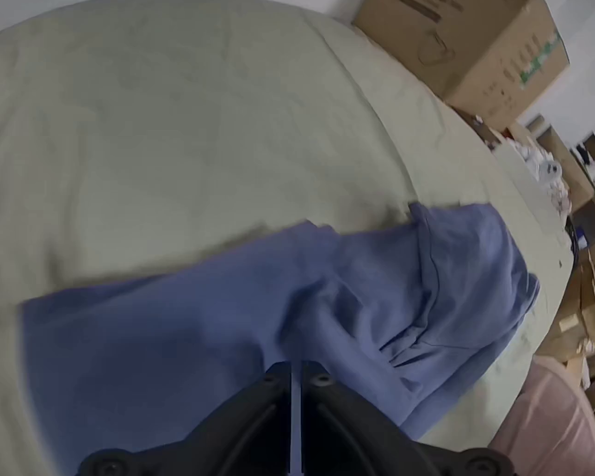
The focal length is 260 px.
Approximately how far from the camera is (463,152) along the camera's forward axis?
0.44 meters

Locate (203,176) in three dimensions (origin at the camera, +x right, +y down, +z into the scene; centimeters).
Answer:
(-7.0, -4.6, 18.5)

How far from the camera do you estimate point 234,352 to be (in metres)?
0.13

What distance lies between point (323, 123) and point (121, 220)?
22.5cm

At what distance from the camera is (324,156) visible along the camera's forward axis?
247 millimetres

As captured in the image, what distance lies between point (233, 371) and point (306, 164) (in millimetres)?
178

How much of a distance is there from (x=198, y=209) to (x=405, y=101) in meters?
0.46

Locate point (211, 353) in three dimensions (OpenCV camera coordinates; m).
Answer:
(-0.047, 0.062, 0.129)

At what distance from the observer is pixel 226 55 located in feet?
0.96

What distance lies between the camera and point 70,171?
0.476 feet

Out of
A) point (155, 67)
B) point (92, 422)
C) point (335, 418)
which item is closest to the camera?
point (335, 418)

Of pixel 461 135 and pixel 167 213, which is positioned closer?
pixel 167 213

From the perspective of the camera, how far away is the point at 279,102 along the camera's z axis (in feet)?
0.88

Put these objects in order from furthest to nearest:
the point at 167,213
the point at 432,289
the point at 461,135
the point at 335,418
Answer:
the point at 461,135 > the point at 432,289 > the point at 167,213 > the point at 335,418

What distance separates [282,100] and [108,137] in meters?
0.19

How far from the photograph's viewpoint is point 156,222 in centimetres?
15.5

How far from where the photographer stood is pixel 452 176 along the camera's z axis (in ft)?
1.17

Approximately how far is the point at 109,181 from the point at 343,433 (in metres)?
0.20

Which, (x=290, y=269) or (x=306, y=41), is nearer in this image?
(x=290, y=269)

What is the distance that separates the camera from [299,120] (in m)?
0.26

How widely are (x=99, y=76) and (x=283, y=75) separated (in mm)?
228

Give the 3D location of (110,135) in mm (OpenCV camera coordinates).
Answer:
(-154, -88, 173)
